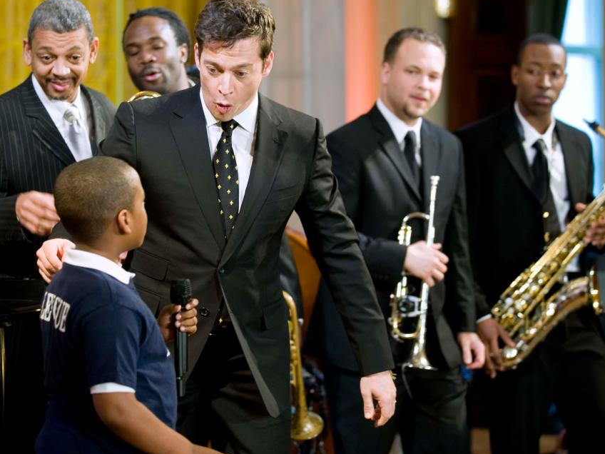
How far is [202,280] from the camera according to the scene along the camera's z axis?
5.20 metres

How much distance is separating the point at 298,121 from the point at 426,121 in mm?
2161

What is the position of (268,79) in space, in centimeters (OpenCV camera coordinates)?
(-20, -87, 1186)

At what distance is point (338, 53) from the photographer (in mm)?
11854

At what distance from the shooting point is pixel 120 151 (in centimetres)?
520

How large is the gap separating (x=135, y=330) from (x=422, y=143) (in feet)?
10.5

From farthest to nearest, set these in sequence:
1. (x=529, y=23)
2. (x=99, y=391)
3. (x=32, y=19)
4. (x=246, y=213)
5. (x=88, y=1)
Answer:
(x=529, y=23) → (x=88, y=1) → (x=32, y=19) → (x=246, y=213) → (x=99, y=391)

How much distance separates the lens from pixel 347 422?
7.16 meters

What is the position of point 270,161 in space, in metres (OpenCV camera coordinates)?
(-0.08, -0.17, 5.36)

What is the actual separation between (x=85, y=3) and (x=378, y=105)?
12.4ft

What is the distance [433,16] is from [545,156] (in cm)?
477

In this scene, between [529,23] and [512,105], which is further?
[529,23]

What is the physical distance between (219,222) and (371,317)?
54 centimetres

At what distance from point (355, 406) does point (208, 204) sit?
209 cm

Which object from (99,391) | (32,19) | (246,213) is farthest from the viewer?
(32,19)

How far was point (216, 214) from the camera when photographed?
5218mm

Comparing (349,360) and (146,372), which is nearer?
(146,372)

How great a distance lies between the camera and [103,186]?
15.0 ft

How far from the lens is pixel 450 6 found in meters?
12.9

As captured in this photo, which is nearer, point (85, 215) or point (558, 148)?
point (85, 215)

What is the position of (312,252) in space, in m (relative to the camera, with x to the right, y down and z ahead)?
(0.03, 0.07, 5.71)

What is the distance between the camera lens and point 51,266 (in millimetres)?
4924

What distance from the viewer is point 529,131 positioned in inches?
327
